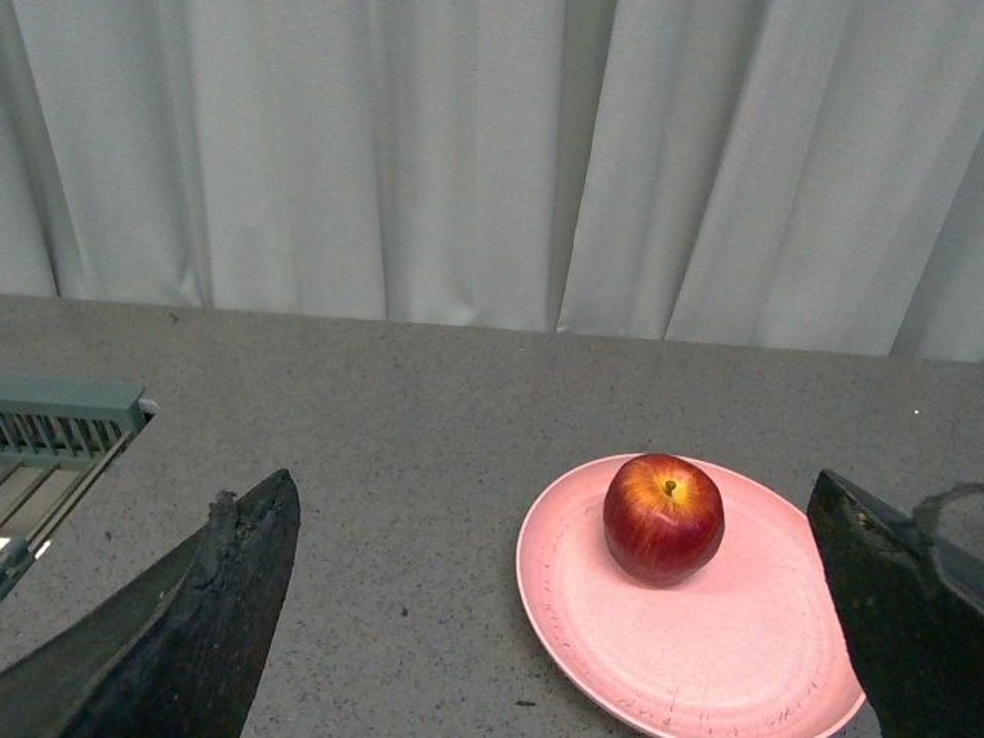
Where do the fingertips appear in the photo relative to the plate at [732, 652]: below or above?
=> Above.
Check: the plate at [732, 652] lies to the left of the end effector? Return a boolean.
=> False
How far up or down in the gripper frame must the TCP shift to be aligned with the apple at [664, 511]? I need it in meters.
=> Down: 0.197 m.
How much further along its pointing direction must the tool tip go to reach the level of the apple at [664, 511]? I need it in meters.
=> Roughly 0.211 m.
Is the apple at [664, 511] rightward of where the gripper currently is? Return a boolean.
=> True
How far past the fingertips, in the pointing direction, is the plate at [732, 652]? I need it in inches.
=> Roughly 6.4 in.
